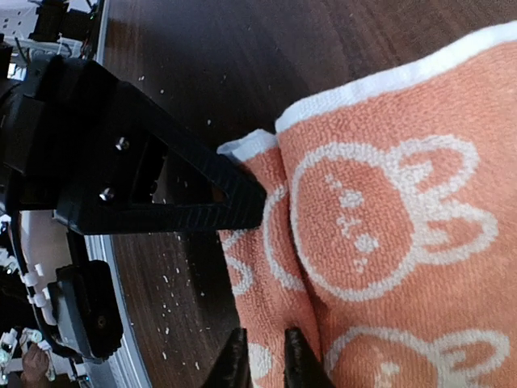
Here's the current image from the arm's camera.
**What's the along-axis gap between the gripper tips and the cloth @ 381,250? Answer in m.**
0.007 m

